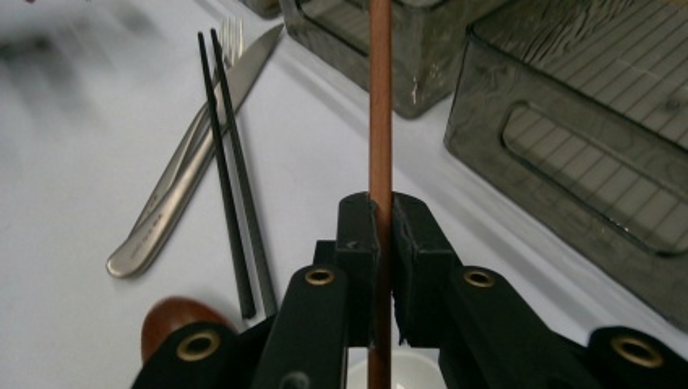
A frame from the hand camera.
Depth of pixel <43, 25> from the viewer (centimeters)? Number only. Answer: 35.3
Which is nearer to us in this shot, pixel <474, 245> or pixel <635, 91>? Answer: pixel <474, 245>
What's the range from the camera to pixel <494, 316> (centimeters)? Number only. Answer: 5.8
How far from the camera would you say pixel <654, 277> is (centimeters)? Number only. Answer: 14.5
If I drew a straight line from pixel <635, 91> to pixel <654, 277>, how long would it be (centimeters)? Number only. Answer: 14.4
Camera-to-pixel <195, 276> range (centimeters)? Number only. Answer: 18.7
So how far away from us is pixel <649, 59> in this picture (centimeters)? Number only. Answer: 24.1
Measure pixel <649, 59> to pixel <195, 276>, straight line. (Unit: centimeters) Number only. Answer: 32.5
